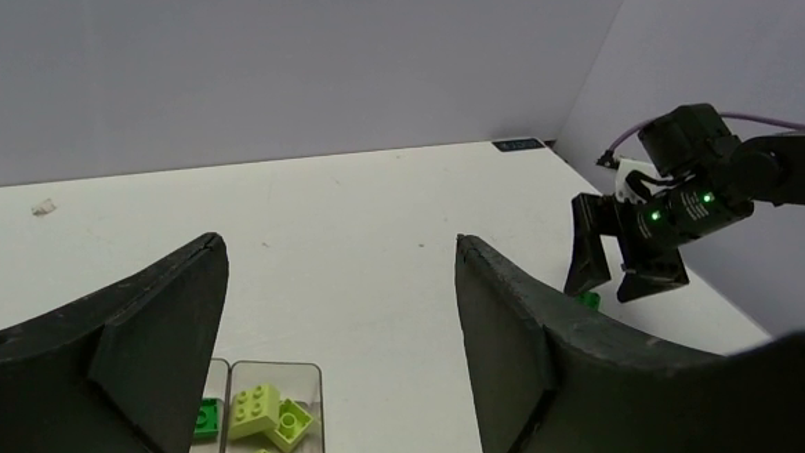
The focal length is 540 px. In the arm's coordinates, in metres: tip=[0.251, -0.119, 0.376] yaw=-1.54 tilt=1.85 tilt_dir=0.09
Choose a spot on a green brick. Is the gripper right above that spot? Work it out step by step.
Green brick: pixel (253, 408)
Going straight down, the gripper lands: below the picture
Error right in the picture ≈ -0.020 m
Error up in the picture ≈ 0.156 m
Picture right, in the arm's axes = (cos(yaw), sin(yaw)) = (cos(-1.54), sin(-1.54)) = (0.031, -1.000)
Picture up, in the arm's axes = (-sin(yaw), cos(yaw)) = (1.000, 0.031)
Move = error right × picture right + error up × picture up = -0.020 × (0.031, -1.000) + 0.156 × (1.000, 0.031) = (0.155, 0.025) m
Target = tip + move = (0.251, -0.119) + (0.155, 0.025) = (0.406, -0.094) m
Length of the move = √(0.155² + 0.025²) = 0.157 m
Lined up (within 0.02 m)? 0.157 ≥ 0.02, so no
